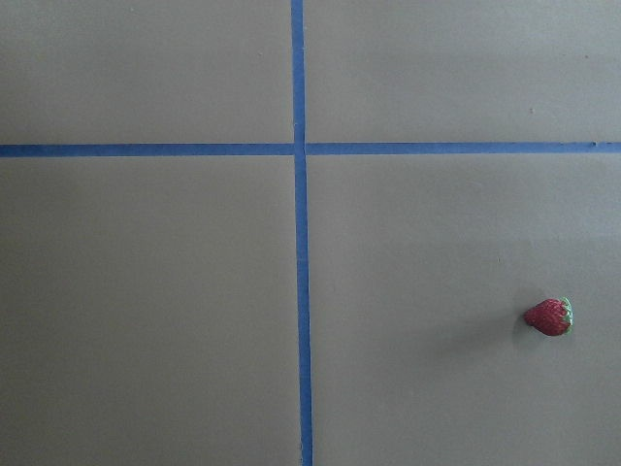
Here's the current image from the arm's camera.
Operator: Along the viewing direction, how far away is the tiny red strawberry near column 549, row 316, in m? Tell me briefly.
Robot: About 0.376 m.
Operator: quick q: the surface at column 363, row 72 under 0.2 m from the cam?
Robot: No
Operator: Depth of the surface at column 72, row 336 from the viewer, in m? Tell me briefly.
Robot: Around 0.367 m.
